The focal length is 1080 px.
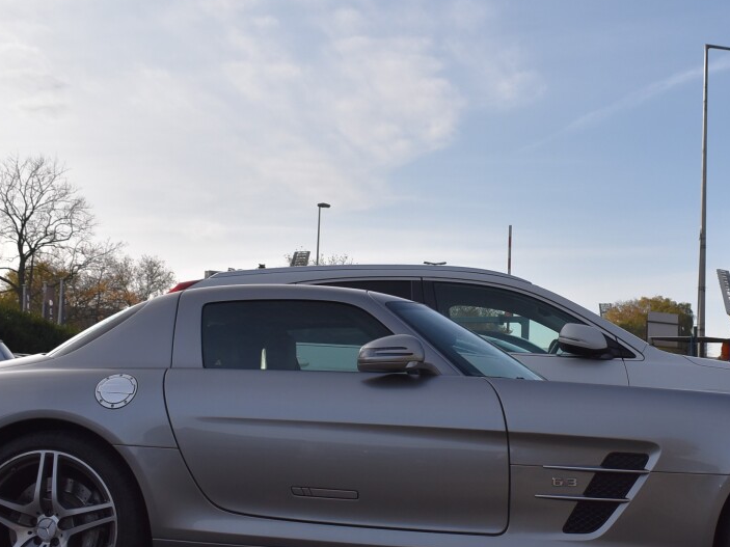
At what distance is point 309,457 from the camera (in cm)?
411

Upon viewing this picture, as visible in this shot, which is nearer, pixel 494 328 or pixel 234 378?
pixel 234 378

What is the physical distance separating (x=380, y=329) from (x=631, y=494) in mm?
1247

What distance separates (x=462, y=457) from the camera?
13.0 feet

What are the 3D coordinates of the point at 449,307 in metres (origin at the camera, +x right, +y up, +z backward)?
(0.53, -0.21, -6.71)

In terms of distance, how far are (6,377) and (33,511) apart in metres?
0.57

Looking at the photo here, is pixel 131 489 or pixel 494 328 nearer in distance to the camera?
pixel 131 489

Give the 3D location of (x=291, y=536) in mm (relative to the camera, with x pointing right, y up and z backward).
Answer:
(-274, -986, -4091)

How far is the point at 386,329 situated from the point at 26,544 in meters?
1.62

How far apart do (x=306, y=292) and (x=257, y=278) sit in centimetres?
223

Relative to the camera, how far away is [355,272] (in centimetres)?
686

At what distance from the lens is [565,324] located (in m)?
6.43

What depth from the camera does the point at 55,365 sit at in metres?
4.61

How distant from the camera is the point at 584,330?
6.05 m

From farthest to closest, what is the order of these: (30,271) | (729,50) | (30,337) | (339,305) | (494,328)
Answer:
(30,271) > (30,337) > (729,50) > (494,328) > (339,305)

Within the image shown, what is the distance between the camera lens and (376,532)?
402 cm

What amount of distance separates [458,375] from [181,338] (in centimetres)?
119

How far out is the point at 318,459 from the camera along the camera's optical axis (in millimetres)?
4098

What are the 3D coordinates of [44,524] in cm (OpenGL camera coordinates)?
(-123, -97, -430)

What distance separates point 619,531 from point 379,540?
0.88m

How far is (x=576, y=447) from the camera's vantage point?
155 inches

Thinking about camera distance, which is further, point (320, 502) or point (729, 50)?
point (729, 50)

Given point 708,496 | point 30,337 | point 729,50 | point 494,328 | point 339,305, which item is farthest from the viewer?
point 30,337
